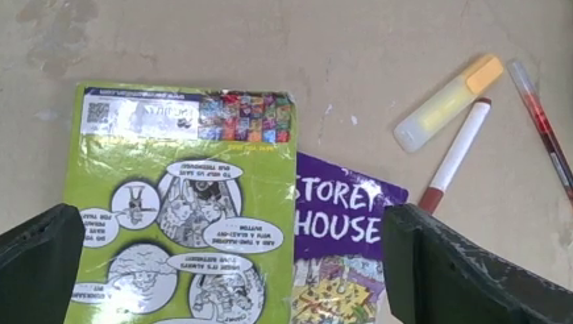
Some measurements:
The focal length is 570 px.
Is the point at [137, 0] nearer the camera than the point at [460, 109], or is it the reverse?
point at [137, 0]
Estimate the true distance between the point at [460, 109] and the point at [137, 0]. I need it in cm.
25.7
What is the distance between the camera and the point at [470, 252] in cm?
11.0
Is it the point at [117, 250] or the point at [366, 239] that's farther from the camera?
point at [366, 239]
